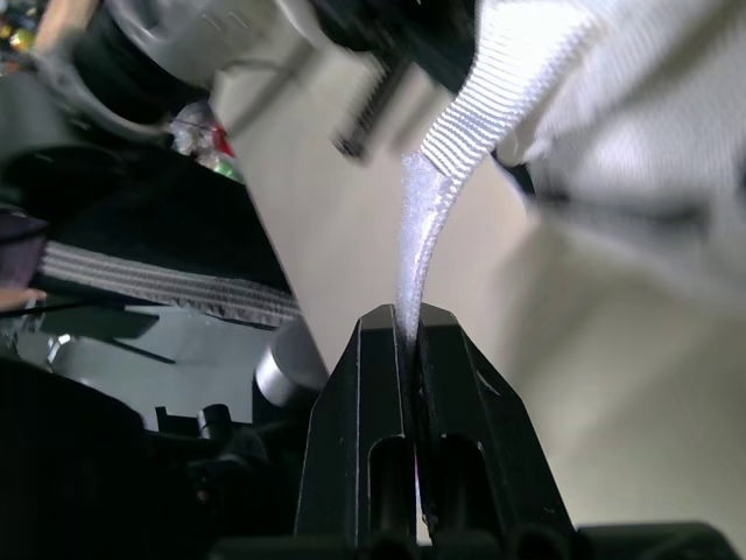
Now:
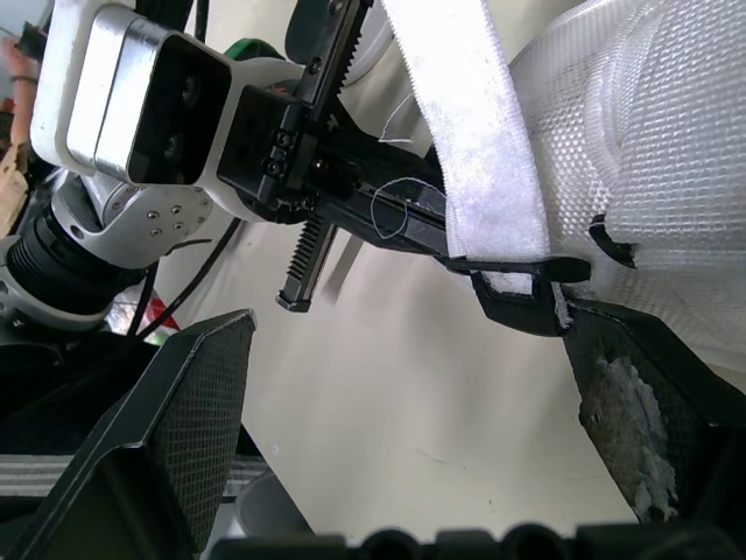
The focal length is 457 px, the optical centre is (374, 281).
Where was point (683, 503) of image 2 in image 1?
on the gripper
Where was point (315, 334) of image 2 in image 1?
[372, 191]
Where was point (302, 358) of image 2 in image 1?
[354, 215]
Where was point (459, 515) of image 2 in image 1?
hidden
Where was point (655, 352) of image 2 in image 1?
on the gripper
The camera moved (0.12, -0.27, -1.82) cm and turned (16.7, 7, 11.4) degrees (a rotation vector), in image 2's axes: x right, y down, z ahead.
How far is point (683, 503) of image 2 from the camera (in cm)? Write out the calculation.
Same point in image 1: it moves with the camera, so can't triangulate
Depth by eye: about 6.3 cm
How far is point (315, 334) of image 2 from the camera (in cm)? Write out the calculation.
Same point in image 1: (372, 191)
Lens distortion: small
Corrected for the turn = (372, 191) rotated by (-16.7, -7, -11.4) degrees = (312, 332)
Disparity in x = 312 - 315 = -3 px, too small to triangulate
Depth by eye: about 21.4 cm
